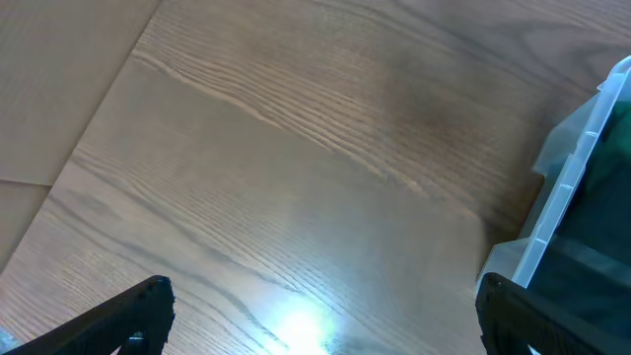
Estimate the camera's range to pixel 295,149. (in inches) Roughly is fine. approximately 17 in
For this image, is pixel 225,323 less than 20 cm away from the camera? nope
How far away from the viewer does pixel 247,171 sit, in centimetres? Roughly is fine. approximately 45 cm
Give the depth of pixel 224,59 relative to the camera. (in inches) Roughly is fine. approximately 19 in
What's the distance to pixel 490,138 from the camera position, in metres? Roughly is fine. approximately 0.41 m
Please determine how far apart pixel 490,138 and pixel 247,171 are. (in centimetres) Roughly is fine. approximately 32 cm
